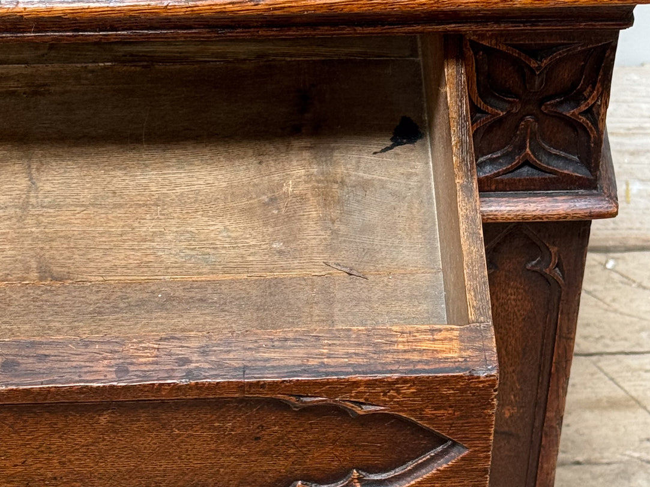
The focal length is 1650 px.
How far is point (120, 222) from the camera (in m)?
1.048
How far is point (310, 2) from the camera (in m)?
0.894
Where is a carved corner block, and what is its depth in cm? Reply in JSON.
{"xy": [539, 109], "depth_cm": 99.5}
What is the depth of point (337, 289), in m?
1.004
